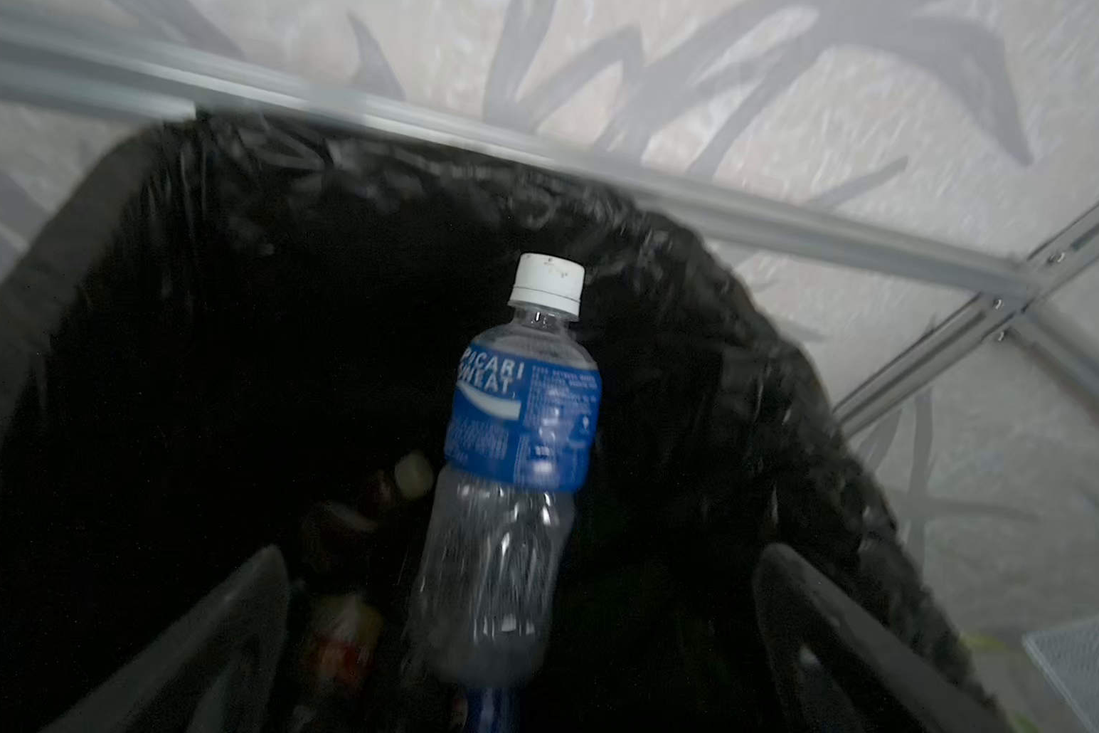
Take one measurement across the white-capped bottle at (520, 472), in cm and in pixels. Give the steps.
True span ≈ 5.1 cm
Edge pixels: (446, 458), (580, 485)
Apparent span = √((580 − 446)² + (485 − 458)²) = 137 px
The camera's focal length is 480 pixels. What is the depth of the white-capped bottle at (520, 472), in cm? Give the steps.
Distance = focal length × true span ÷ apparent span = 480 × 5.1 ÷ 137 = 17.9 cm
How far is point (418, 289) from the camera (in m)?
0.274
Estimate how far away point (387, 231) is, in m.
0.246
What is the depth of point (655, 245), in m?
0.289
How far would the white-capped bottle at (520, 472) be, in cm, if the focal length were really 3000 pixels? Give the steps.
Distance = focal length × true span ÷ apparent span = 3000 × 5.1 ÷ 137 = 111.7 cm
